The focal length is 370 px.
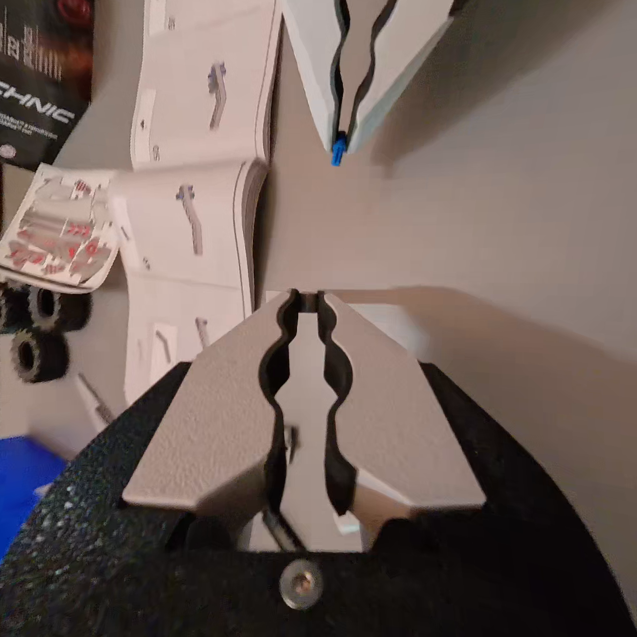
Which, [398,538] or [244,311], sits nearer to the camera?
[398,538]

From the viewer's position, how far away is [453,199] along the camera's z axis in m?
0.191

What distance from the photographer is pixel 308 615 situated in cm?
4.5

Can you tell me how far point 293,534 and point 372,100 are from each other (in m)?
0.251

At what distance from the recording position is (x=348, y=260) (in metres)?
0.216

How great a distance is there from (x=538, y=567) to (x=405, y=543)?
0.065ft

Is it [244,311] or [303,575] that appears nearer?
[303,575]

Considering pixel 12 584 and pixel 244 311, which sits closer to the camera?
pixel 12 584

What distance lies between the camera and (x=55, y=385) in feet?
1.173

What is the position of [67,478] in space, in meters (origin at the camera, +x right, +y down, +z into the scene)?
(-0.047, 0.030, 0.064)

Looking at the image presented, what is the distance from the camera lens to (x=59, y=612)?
0.154ft

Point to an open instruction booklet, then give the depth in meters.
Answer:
(199, 87), 0.256 meters

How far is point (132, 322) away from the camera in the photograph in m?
0.299

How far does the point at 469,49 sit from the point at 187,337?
0.241 metres

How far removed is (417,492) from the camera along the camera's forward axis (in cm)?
6.5

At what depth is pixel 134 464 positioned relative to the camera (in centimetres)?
6.8

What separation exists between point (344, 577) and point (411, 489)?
21 mm

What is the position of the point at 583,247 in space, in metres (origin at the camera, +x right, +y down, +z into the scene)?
(0.116, -0.030, 0.168)

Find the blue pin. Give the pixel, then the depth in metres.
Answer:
(337,150), 0.178 metres
